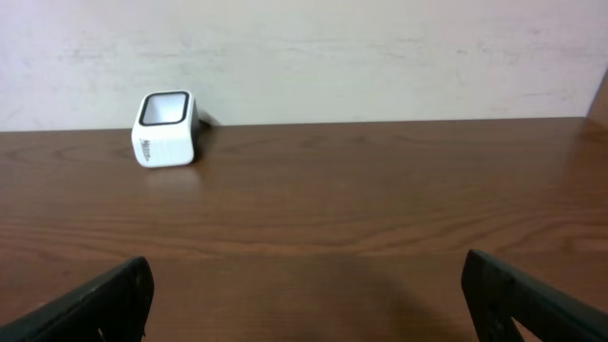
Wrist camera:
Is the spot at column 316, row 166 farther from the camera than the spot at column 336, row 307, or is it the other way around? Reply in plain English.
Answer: It would be the spot at column 316, row 166.
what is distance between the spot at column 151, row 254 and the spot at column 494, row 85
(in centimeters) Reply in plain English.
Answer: Straight line: 60.0cm.
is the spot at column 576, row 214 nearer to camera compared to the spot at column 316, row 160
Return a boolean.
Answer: true
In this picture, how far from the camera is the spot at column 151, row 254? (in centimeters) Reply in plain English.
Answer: I'd estimate 32.0cm.
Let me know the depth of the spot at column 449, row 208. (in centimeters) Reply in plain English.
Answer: It's roughly 36.3cm from the lens.
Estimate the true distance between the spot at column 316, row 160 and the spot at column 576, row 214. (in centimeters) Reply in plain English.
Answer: Somewhere around 32.1cm.
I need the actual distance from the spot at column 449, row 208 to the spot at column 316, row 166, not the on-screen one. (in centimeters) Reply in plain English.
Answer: 18.6cm
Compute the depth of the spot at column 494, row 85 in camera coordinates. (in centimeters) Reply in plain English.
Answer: I'd estimate 54.7cm.
